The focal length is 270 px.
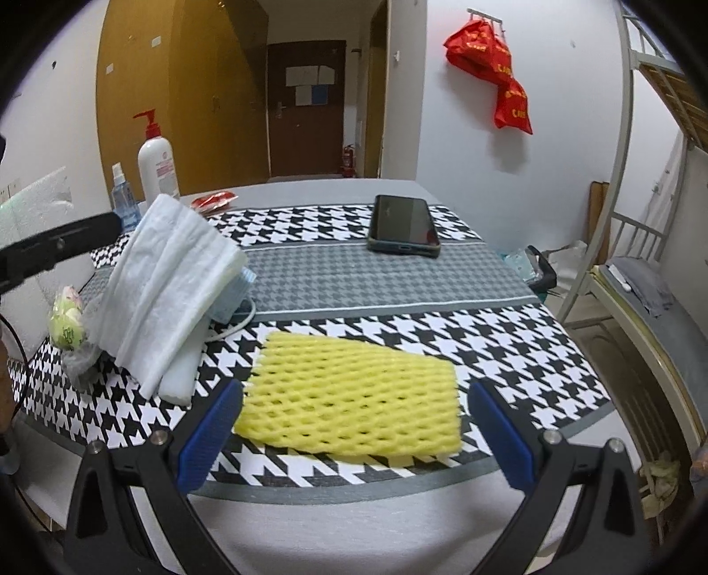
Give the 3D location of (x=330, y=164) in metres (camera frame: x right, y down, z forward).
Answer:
(-0.336, -1.958, 3.526)

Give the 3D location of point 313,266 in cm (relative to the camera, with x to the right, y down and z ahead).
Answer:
(-3.9, -3.3, 25.2)

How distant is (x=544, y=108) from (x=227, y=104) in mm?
2317

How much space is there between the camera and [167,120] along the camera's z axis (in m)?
0.932

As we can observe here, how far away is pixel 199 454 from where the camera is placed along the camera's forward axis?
0.067 m

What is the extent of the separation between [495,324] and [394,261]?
0.116m

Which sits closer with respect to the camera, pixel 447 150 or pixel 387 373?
pixel 387 373

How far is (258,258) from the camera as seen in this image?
26.3 cm

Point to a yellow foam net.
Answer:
(354, 403)

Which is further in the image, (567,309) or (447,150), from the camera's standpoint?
(447,150)

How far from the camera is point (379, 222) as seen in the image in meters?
0.309

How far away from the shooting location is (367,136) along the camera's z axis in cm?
239.2

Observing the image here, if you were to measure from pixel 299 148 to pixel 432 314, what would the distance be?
12.712ft

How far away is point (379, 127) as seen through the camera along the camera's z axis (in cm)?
228.2

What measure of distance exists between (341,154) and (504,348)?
3.909 metres

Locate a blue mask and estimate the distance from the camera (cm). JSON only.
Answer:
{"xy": [232, 301], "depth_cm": 18.4}

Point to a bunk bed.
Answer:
[642, 283]

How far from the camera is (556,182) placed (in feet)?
4.048

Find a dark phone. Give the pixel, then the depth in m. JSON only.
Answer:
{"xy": [403, 226], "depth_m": 0.303}

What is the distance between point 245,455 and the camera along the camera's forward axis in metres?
0.114

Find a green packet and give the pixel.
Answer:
[67,325]

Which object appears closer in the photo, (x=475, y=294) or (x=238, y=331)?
(x=238, y=331)
